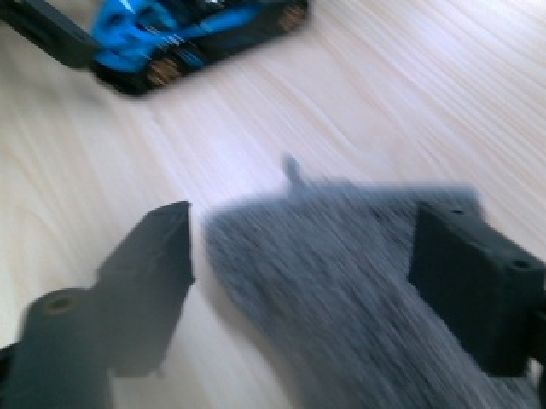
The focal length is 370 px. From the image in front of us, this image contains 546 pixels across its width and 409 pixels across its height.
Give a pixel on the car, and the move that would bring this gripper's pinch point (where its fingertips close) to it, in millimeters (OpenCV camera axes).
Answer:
[190, 34], offset (-56, -106, 104)

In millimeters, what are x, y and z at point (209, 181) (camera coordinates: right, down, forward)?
(-32, -12, 188)

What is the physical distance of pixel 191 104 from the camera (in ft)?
0.700

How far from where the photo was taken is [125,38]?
21.3 centimetres

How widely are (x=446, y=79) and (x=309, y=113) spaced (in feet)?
0.291

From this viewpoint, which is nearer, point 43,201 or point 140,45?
point 43,201

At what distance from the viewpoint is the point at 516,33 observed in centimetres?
24.6

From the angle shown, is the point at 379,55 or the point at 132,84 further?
the point at 379,55

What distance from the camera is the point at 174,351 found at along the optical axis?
5.81 inches

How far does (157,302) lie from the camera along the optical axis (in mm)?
76

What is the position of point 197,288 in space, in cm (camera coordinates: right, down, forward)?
(-3.3, 3.7, 16.0)

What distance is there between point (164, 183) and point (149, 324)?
0.125m

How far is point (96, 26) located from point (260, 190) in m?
0.145

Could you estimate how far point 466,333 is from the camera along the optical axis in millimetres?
78

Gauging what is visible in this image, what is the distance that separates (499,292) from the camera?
6.8 centimetres

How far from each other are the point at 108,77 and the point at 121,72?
0.011 m

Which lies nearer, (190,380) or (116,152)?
(190,380)

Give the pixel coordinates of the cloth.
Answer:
[335,282]

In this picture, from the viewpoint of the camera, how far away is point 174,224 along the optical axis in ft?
0.293
